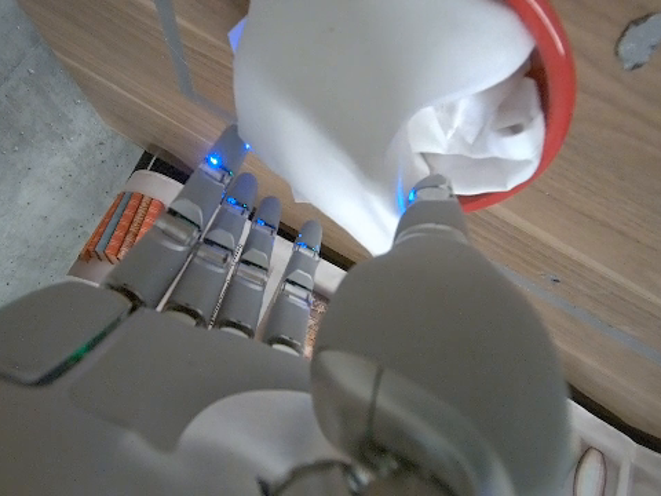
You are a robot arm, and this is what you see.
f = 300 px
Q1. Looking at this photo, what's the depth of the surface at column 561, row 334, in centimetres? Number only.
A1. 42.8

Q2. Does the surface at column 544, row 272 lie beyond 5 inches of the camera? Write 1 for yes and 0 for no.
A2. 1

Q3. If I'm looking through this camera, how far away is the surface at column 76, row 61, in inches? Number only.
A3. 14.0

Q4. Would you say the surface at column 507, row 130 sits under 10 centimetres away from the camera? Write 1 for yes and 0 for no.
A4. 0

